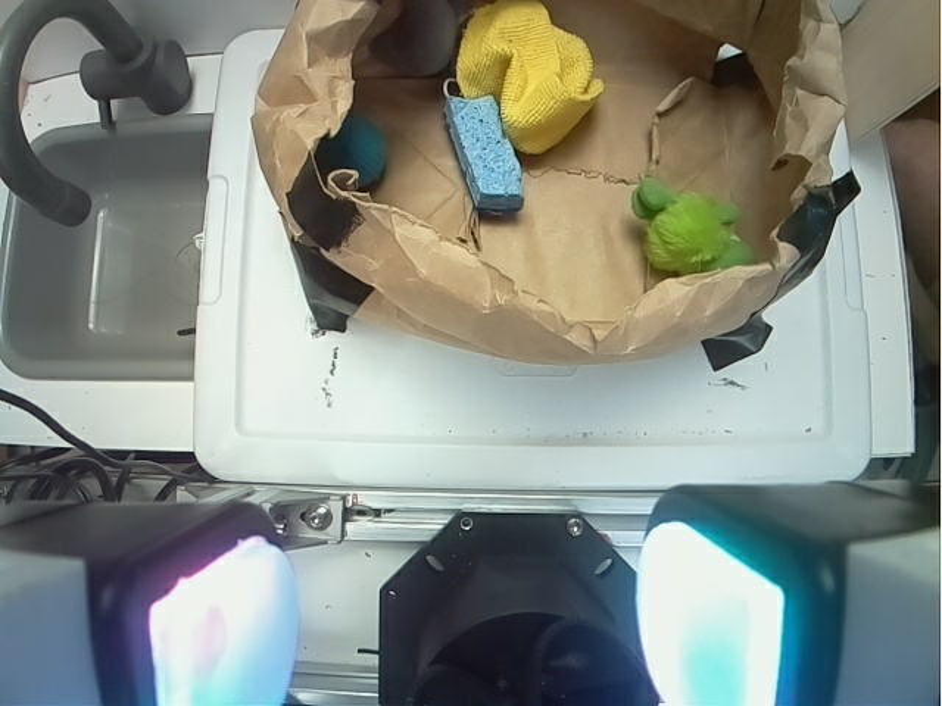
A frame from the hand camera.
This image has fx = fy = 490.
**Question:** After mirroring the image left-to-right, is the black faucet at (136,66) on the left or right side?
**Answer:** right

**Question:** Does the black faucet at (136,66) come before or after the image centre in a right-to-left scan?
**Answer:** after

